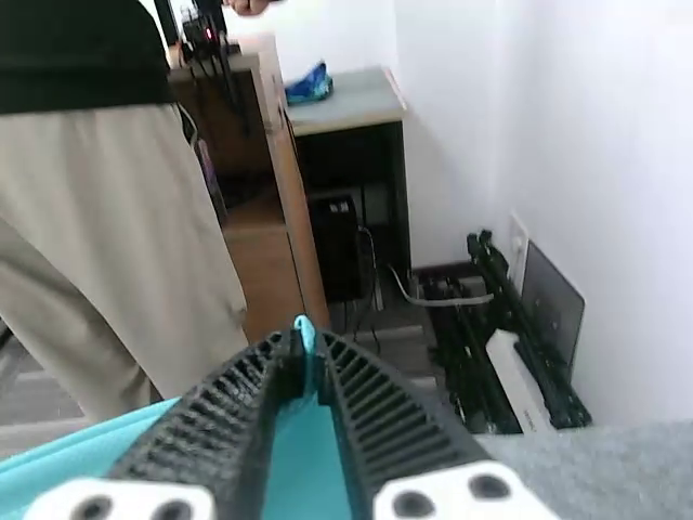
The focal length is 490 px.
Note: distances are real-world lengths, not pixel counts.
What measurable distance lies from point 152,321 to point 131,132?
23.6cm

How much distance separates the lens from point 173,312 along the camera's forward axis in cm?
63.8

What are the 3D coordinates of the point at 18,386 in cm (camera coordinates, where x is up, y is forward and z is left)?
(-39.7, 147.3, 96.1)

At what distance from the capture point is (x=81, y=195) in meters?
0.527

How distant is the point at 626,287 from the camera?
0.645 metres

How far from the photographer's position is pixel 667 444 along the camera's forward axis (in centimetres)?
34.3

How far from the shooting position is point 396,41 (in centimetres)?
99.3

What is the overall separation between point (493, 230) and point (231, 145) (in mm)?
578

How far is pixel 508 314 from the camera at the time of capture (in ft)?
3.246

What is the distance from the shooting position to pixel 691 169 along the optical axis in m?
0.496

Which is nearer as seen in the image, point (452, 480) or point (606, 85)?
point (452, 480)

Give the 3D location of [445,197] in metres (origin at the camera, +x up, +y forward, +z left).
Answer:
(0.125, 1.105, -0.236)

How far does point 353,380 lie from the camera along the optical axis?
0.108m

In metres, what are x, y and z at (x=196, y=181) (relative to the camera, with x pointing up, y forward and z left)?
(0.091, 0.623, 0.182)

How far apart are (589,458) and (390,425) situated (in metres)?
0.321

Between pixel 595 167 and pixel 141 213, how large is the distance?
1.895ft

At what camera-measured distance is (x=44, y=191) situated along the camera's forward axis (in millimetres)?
508

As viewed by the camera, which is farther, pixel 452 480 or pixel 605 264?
pixel 605 264

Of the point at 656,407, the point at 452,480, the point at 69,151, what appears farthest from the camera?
the point at 656,407

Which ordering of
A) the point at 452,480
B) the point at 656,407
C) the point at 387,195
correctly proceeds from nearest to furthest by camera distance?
the point at 452,480, the point at 656,407, the point at 387,195

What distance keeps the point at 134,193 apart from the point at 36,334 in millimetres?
236

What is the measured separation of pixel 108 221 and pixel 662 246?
2.061 feet
